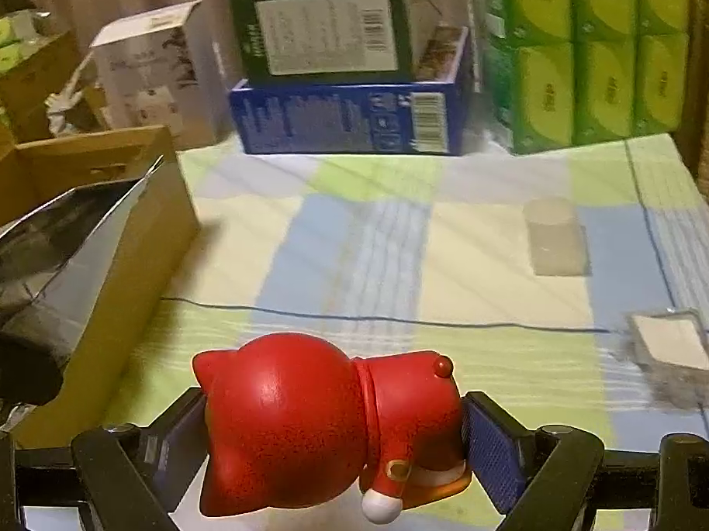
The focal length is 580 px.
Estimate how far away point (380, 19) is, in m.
0.578
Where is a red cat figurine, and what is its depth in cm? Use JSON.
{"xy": [301, 418], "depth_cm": 11.3}
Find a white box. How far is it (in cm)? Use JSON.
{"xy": [154, 61], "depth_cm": 69.3}
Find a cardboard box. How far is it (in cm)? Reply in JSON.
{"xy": [348, 12], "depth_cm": 58.2}
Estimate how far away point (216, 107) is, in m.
0.779
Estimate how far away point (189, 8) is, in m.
0.701
